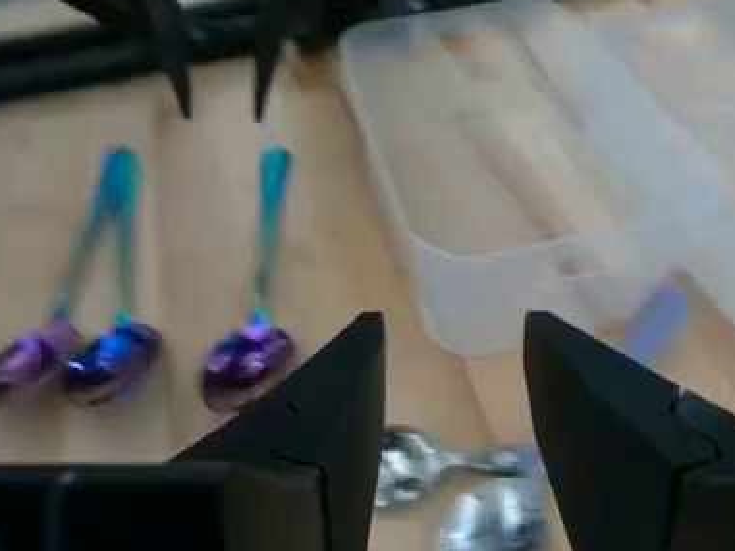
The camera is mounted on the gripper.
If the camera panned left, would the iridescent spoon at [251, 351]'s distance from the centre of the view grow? no
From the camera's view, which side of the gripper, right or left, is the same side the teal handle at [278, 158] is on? left
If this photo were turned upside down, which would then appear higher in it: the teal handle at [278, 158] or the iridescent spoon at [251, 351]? the iridescent spoon
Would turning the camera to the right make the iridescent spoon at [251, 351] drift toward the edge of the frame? yes
